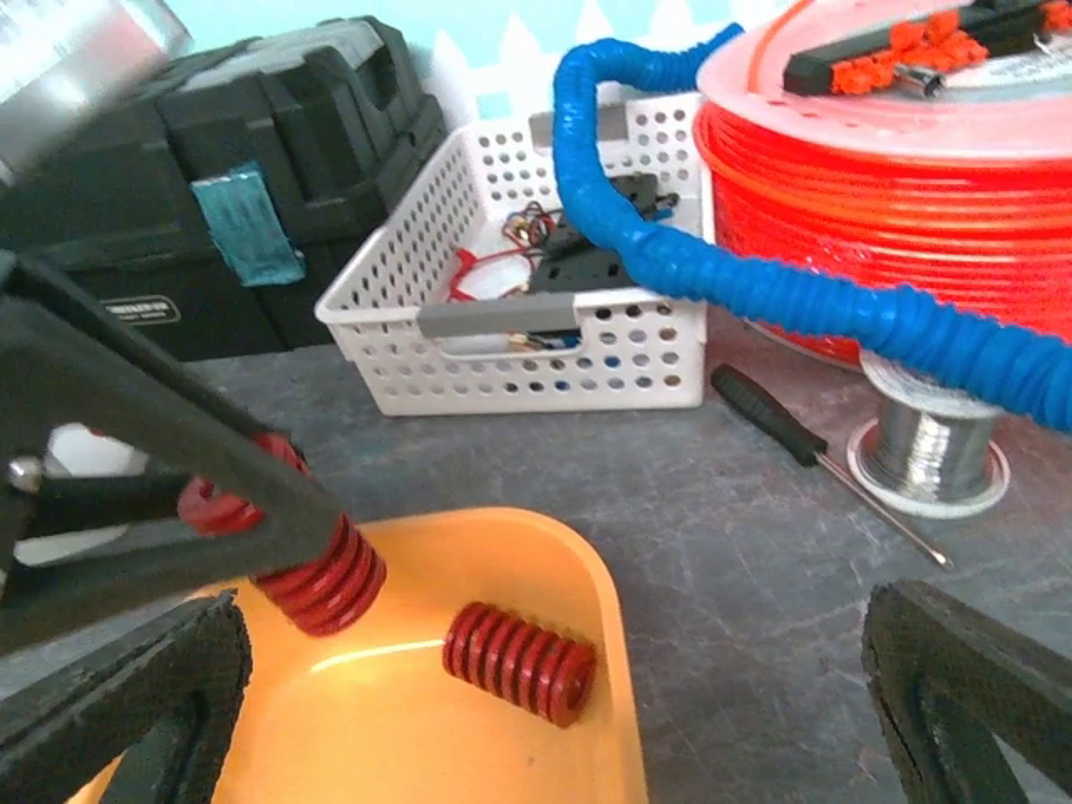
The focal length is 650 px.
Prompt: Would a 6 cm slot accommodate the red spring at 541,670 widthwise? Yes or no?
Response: yes

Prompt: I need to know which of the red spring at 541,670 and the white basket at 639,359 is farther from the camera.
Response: white basket

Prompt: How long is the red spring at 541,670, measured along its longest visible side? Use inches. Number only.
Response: 2.2

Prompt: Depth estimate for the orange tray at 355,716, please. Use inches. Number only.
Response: 9.9

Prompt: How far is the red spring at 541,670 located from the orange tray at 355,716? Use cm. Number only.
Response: 8.2

